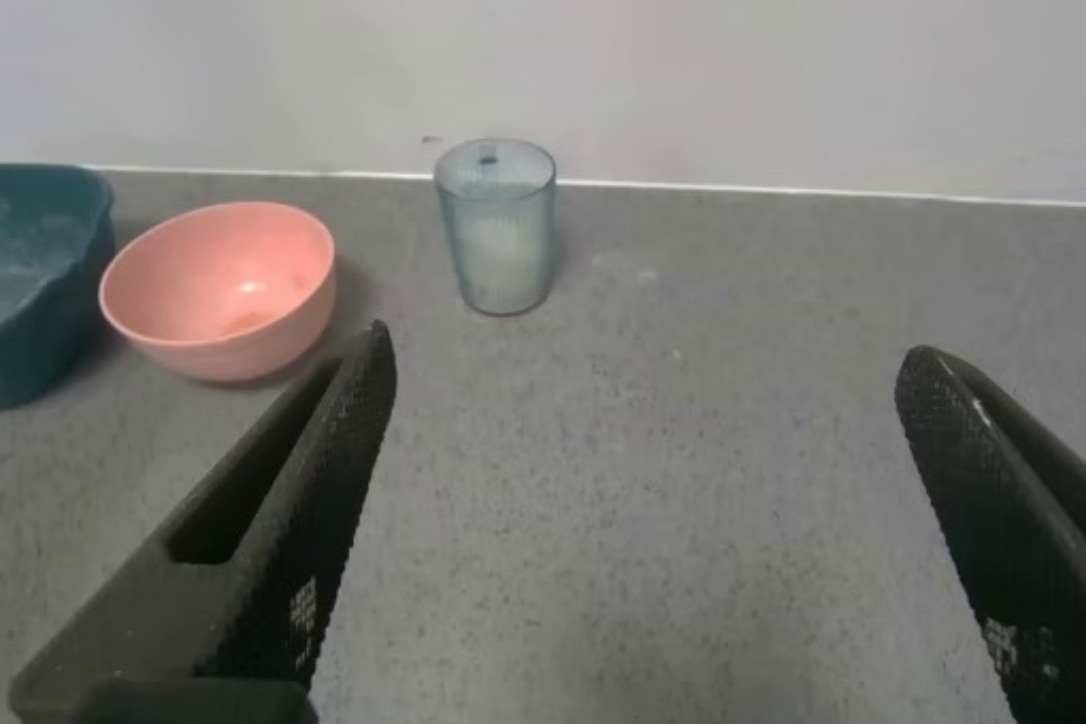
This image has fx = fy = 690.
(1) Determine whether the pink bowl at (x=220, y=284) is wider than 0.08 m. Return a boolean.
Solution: True
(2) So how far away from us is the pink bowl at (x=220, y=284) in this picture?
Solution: 51.6 cm.
